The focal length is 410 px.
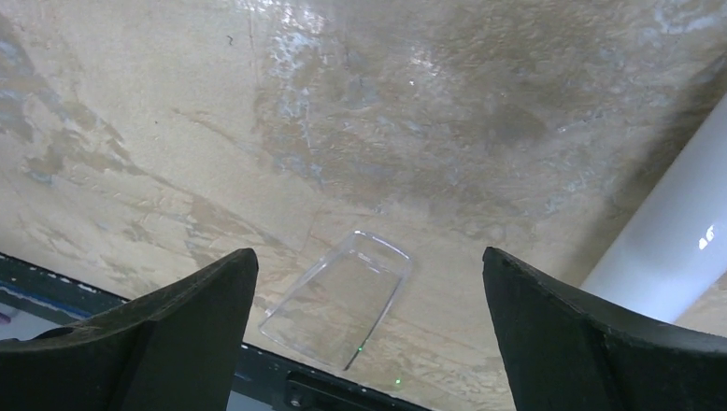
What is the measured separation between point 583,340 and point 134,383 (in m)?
0.085

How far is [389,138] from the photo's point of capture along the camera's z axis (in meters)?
0.176

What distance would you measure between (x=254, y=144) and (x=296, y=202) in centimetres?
3.9

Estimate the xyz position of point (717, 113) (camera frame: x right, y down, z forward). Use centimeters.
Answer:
(10.8, -2.8, 12.0)

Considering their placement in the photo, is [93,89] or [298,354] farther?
[298,354]

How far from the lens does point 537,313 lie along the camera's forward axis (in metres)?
0.099

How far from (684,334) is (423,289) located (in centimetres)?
17.2

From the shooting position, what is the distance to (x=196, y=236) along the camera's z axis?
273 millimetres

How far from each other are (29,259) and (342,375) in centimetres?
31.1

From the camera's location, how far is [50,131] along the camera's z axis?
242mm

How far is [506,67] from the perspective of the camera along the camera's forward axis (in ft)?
0.466

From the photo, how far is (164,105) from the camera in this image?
0.201 m

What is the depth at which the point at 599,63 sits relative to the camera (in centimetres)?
13.2

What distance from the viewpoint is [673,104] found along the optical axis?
134mm

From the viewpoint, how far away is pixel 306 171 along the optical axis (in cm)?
20.4

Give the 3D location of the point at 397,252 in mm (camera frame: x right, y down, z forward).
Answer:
(19, 26, 224)

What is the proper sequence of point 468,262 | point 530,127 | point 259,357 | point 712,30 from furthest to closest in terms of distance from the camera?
point 259,357 → point 468,262 → point 530,127 → point 712,30

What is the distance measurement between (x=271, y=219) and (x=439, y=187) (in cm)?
10.3

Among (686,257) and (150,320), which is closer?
(150,320)

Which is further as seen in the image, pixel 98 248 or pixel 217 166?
pixel 98 248

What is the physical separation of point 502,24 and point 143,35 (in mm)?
149

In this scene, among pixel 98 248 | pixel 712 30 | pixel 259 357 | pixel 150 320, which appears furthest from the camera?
pixel 259 357

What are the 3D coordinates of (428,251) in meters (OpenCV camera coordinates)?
(0.035, 0.025, 0.217)
